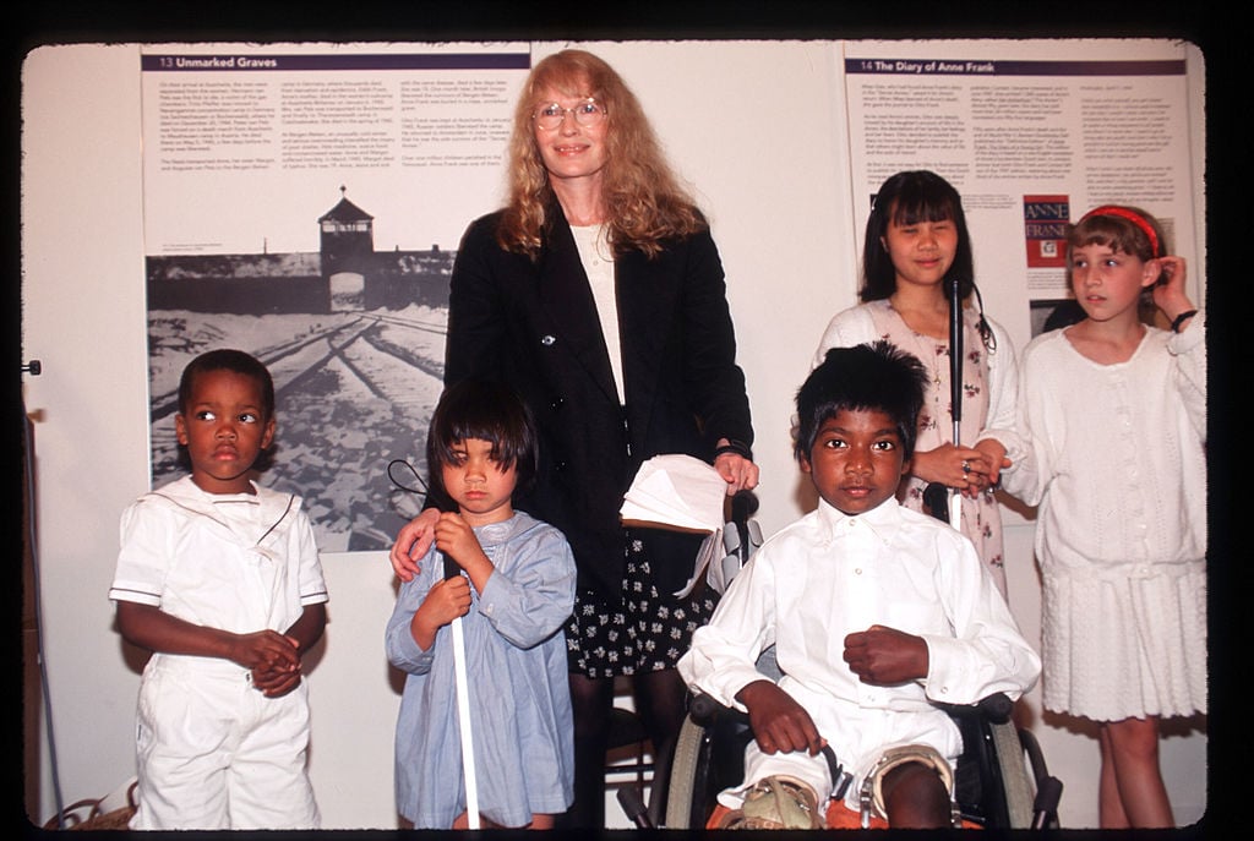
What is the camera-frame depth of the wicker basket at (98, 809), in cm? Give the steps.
Opposite edges: (42, 826), (137, 786)
True size across the line of sight ~ 36.4 cm
Size in the image = sqrt((137 - 42)**2 + (826 - 786)**2) = 103 px
Focal length ~ 1030 px
Depth = focal length * true size / size in the image = 1030 * 36.4 / 103 = 364.0 cm
